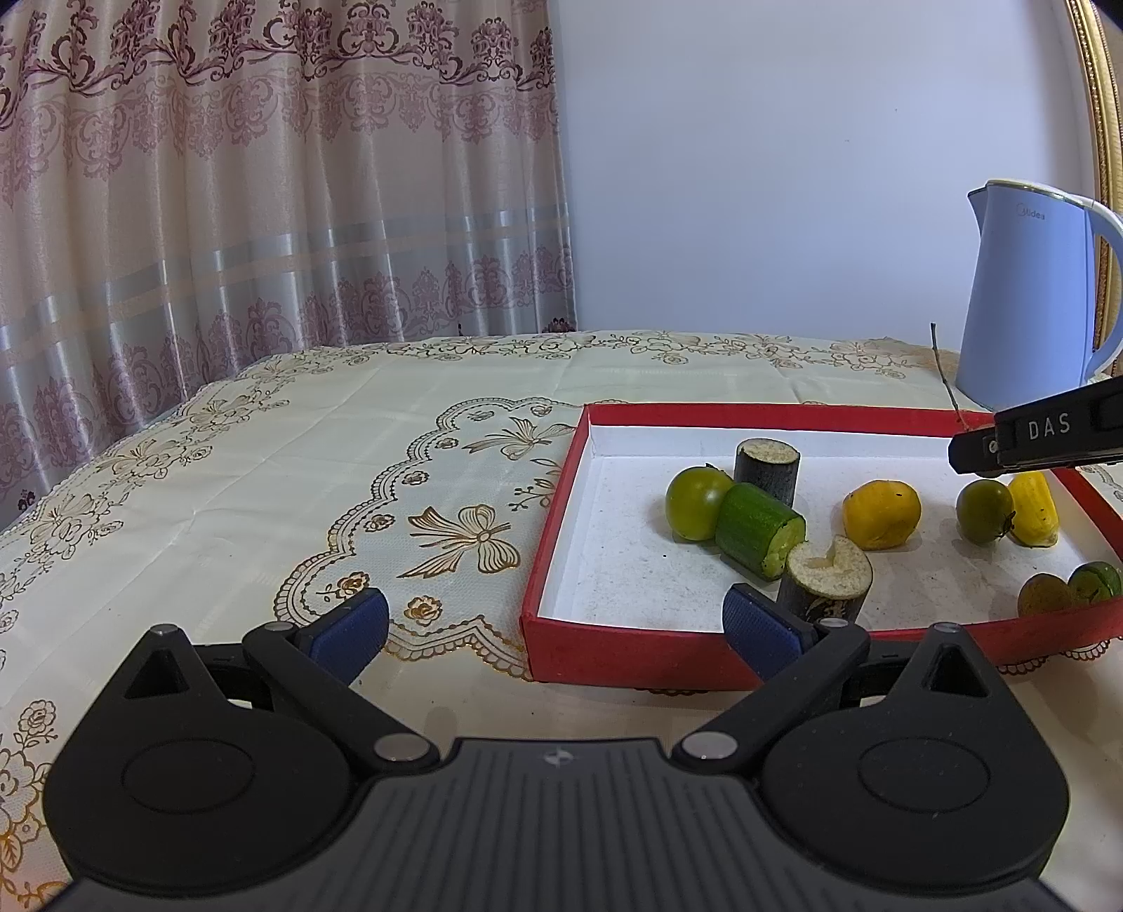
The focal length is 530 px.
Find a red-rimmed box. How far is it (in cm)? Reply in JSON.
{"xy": [657, 435], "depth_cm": 32.6}
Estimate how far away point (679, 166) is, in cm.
105.5
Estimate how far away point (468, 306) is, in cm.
119.5
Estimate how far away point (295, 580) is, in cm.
24.2
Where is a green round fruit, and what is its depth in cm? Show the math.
Pixel: (695, 492)
Edges: (681, 537), (707, 465)
Size in the image = √((707 - 681)² + (537 - 465)²) = 77 px
Actual size ≈ 3.6 cm
Depth = focal length · actual size / size in the image = 530 · 3.6 / 77 = 24.8 cm
